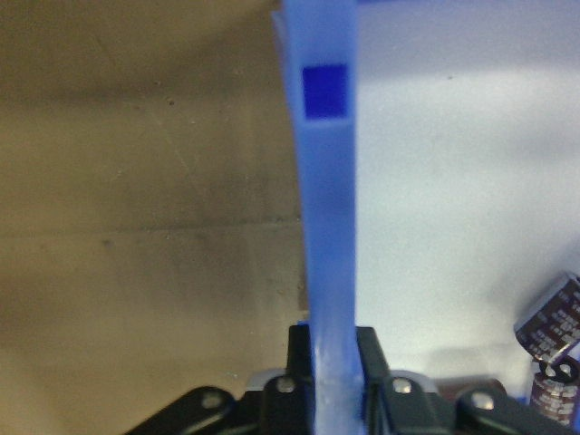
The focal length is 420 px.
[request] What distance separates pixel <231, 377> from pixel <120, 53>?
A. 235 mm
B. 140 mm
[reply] A.
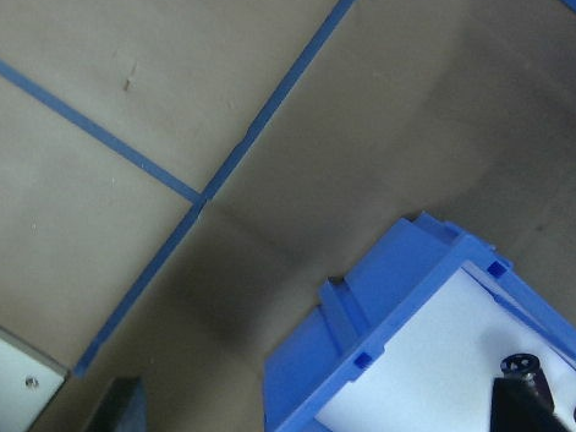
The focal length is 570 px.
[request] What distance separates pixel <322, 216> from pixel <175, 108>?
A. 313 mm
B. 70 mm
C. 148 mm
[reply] C.
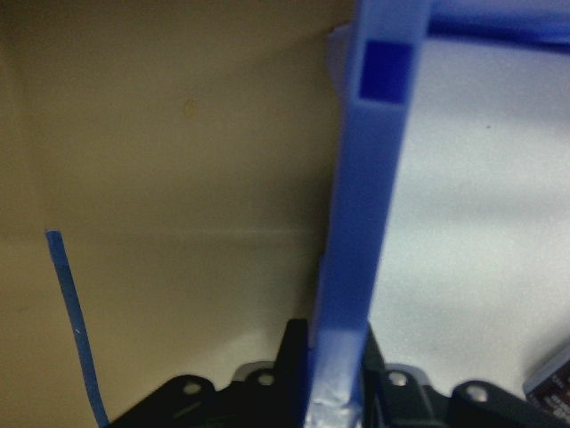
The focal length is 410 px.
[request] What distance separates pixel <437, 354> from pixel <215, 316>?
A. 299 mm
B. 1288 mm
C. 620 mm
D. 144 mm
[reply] D.
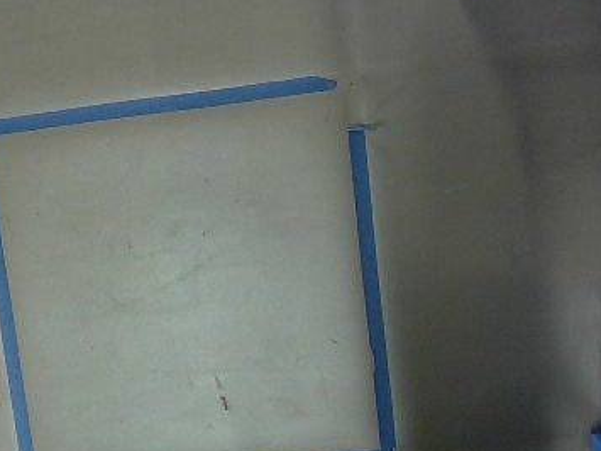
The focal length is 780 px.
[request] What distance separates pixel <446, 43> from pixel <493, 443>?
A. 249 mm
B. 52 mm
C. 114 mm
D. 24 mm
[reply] A.
